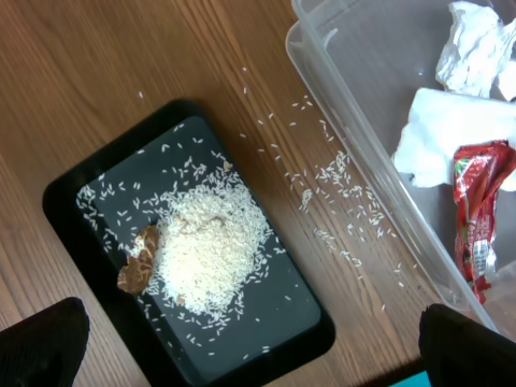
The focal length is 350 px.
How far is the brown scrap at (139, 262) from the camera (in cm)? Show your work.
Real span ≈ 7.2 cm
Edges: (127, 293), (154, 225)
Span in pixels = √((154 − 127)² + (293 − 225)²) = 73 px
Distance from the camera = focal length × real span ÷ span in pixels = 350 × 7.2 ÷ 73 = 34.5 cm
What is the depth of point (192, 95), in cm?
35.3
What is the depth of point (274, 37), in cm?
34.1
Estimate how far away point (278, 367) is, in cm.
35.1
